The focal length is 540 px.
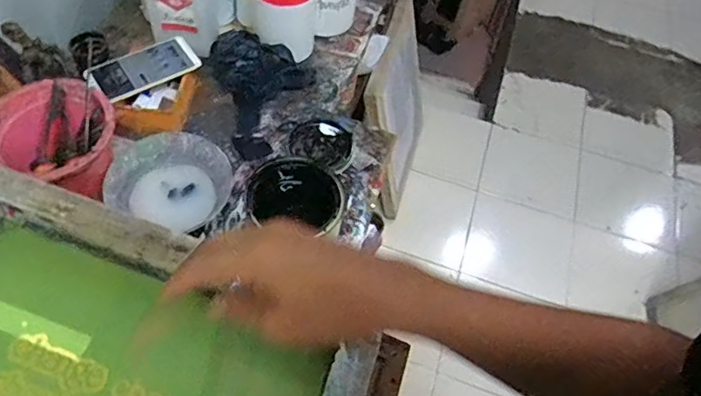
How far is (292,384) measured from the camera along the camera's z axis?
0.455 meters

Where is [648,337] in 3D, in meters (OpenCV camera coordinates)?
(0.192, 0.090, 0.374)

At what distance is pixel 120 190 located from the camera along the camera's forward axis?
668mm

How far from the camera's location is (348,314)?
323 millimetres

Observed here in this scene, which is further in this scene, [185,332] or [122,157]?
[122,157]

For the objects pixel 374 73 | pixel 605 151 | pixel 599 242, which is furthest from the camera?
pixel 605 151

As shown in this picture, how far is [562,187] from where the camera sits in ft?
5.951

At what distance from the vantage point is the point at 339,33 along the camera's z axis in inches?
36.61

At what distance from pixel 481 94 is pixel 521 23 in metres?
0.411

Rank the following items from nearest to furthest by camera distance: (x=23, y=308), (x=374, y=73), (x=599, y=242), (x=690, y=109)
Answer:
(x=23, y=308)
(x=374, y=73)
(x=599, y=242)
(x=690, y=109)

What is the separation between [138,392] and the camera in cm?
44.7

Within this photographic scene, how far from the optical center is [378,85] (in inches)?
51.44

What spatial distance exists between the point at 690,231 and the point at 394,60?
3.653ft

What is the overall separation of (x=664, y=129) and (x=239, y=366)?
187.2cm

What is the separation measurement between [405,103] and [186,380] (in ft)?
3.874

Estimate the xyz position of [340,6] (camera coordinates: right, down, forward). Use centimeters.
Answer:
(-1.8, -31.5, 88.1)

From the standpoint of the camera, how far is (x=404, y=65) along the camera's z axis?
1.492 meters

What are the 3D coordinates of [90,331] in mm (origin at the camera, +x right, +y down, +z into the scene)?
(-234, 119, 468)

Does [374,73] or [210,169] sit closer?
[210,169]

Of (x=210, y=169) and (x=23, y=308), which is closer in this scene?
(x=23, y=308)

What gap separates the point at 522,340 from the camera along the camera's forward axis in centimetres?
37.0

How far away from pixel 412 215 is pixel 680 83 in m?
1.176

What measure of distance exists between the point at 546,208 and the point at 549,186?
8.4cm
